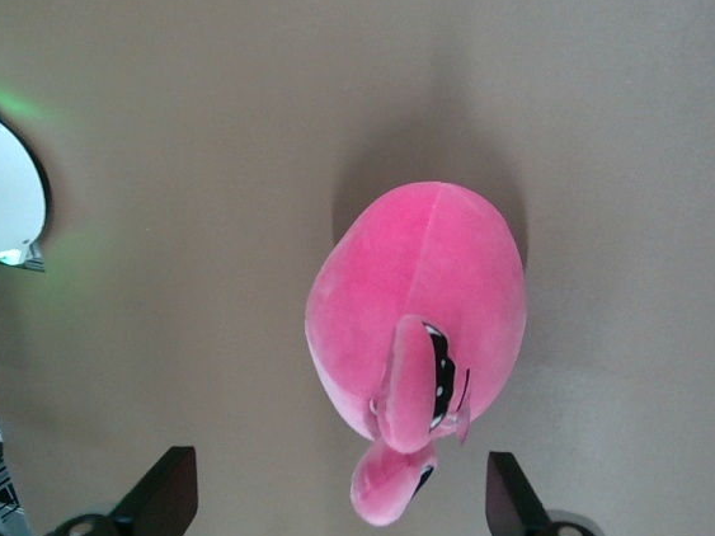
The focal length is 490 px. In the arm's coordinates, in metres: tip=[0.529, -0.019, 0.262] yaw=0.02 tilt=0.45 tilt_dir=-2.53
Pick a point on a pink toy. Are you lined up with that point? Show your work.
Pink toy: pixel (415, 311)
Spot straight below the gripper: (407, 381)
Error right in the picture ≈ -0.009 m
Error up in the picture ≈ 0.018 m
Picture right, in the arm's axes = (cos(yaw), sin(yaw)) = (cos(0.02), sin(0.02)) = (1.000, 0.020)
Picture up, in the arm's axes = (-sin(yaw), cos(yaw)) = (-0.020, 1.000)
Move = error right × picture right + error up × picture up = -0.009 × (1.000, 0.020) + 0.018 × (-0.020, 1.000) = (-0.009, 0.018) m
Target = tip + move = (0.529, -0.019) + (-0.009, 0.018) = (0.520, -0.001) m
Distance to move = √((-0.009)² + 0.018²) = 0.02012 m
Lined up (within 0.02 m)? 0.02012 ≥ 0.02, so no
